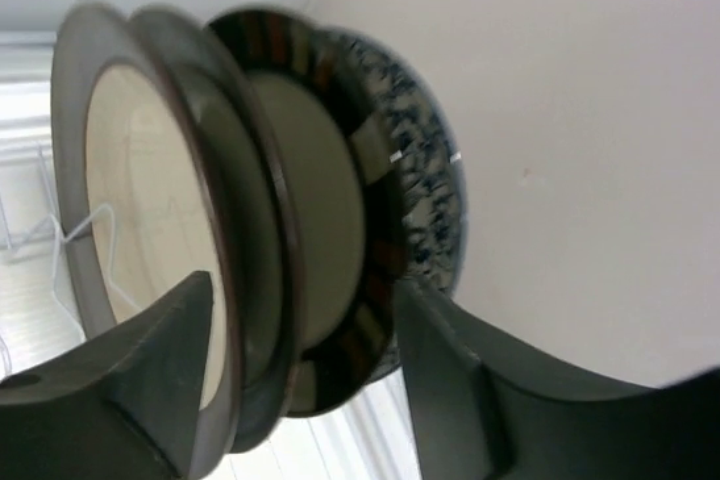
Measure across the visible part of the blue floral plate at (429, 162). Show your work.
Actual span ≈ 12.8 cm
Opposite edges: (376, 42), (457, 280)
Span in pixels = √((457 - 376)² + (280 - 42)²) = 251 px
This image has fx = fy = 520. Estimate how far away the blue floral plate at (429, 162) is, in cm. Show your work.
Depth = focal length × actual span / span in pixels = 520 × 12.8 / 251 = 26.5 cm
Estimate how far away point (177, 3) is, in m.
0.472
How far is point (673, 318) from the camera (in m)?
0.329
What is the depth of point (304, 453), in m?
0.367
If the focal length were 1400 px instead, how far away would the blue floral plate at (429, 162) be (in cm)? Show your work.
Depth = focal length × actual span / span in pixels = 1400 × 12.8 / 251 = 71.4 cm
